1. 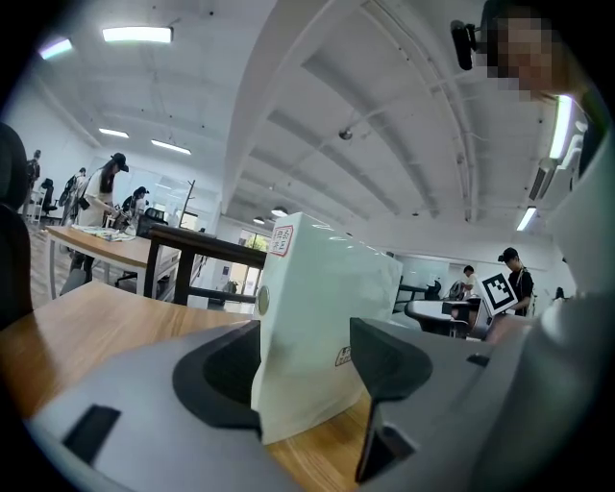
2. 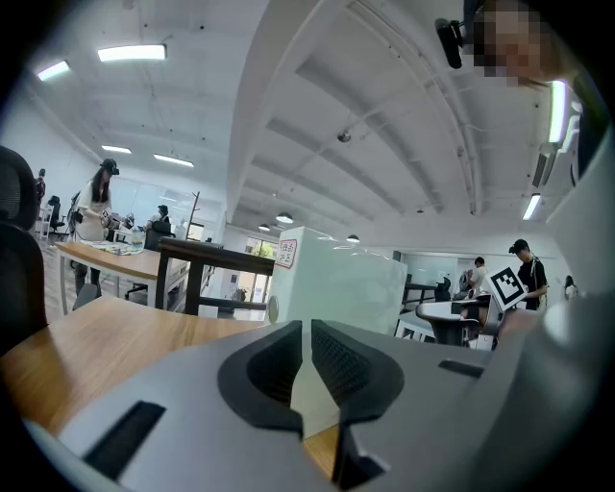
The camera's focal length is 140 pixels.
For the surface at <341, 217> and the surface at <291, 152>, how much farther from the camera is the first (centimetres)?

347 cm

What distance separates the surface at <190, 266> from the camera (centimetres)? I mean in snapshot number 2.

52 cm

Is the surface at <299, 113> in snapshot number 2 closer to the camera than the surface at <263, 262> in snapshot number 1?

Nope

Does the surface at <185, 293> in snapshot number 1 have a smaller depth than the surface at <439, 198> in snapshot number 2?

Yep

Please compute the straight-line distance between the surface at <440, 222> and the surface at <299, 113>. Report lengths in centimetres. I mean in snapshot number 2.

579 cm

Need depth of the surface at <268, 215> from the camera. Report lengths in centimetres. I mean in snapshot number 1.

681 cm

